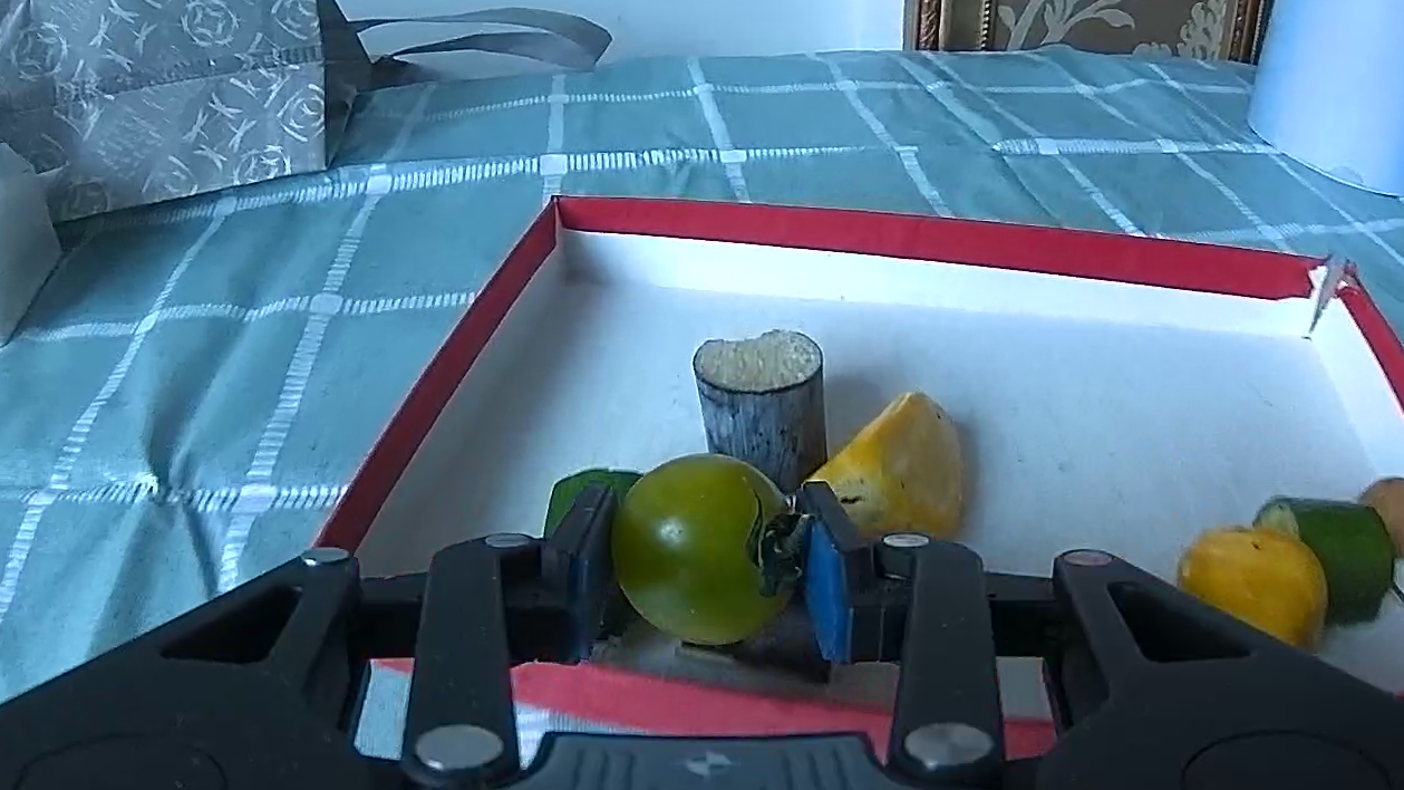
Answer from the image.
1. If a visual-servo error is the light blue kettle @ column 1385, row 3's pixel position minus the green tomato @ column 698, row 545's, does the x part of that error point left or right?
right
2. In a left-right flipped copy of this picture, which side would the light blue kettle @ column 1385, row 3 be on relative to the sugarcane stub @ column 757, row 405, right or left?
left
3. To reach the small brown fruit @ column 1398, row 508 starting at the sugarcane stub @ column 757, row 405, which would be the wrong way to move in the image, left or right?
left
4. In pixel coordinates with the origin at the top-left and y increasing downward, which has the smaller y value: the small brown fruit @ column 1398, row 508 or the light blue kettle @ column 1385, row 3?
the light blue kettle
